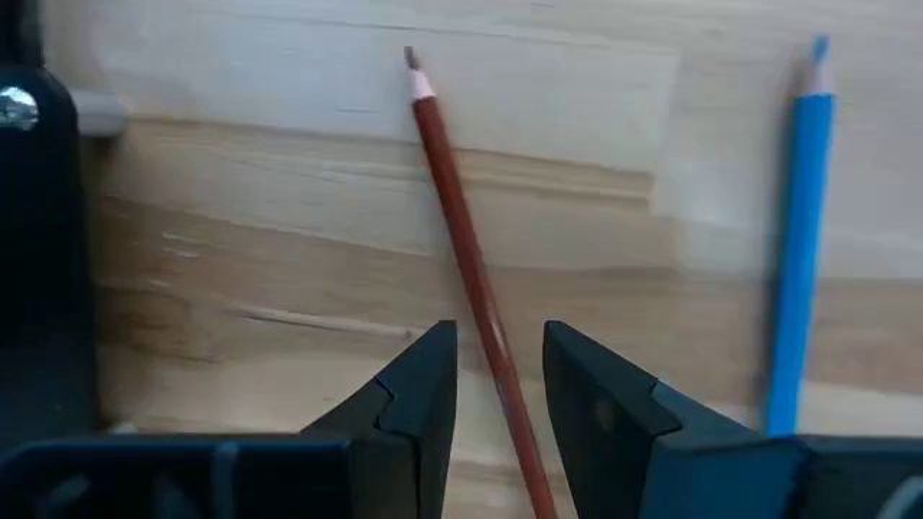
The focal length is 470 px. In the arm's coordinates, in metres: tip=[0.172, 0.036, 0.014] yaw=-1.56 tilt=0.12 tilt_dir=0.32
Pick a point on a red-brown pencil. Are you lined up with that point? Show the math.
Red-brown pencil: pixel (465, 247)
Going straight down, the gripper lands at: (502, 299)
Gap right in the picture ~ -0.012 m
Gap up in the picture ~ 0.016 m
Picture right, in the arm's axes = (cos(yaw), sin(yaw)) = (cos(-1.56), sin(-1.56)) = (0.011, -1.000)
Picture up, in the arm's axes = (-sin(yaw), cos(yaw)) = (1.000, 0.011)
Move = gap right * picture right + gap up * picture up = -0.012 * (0.011, -1.000) + 0.016 * (1.000, 0.011) = (0.016, 0.012) m
Target = tip + move = (0.172, 0.036) + (0.016, 0.012) = (0.188, 0.048) m
Length of the move = sqrt(0.016**2 + 0.012**2) = 0.02000 m
Lined up (within 0.02 m)? 0.02000 >= 0.02, so no
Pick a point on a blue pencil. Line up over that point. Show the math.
Blue pencil: pixel (796, 216)
Going straight down, the gripper lands at: (502, 299)
Gap right in the picture ~ 0.080 m
Gap up in the picture ~ 0.026 m
Picture right, in the arm's axes = (cos(yaw), sin(yaw)) = (cos(-1.56), sin(-1.56)) = (0.011, -1.000)
Picture up, in the arm's axes = (-sin(yaw), cos(yaw)) = (1.000, 0.011)
Move = gap right * picture right + gap up * picture up = 0.080 * (0.011, -1.000) + 0.026 * (1.000, 0.011) = (0.027, -0.080) m
Target = tip + move = (0.172, 0.036) + (0.027, -0.080) = (0.199, -0.044) m
Length of the move = sqrt(0.027**2 + (-0.080)**2) = 0.084 m
Lined up to begin with (within 0.02 m)? 0.084 >= 0.02, so no
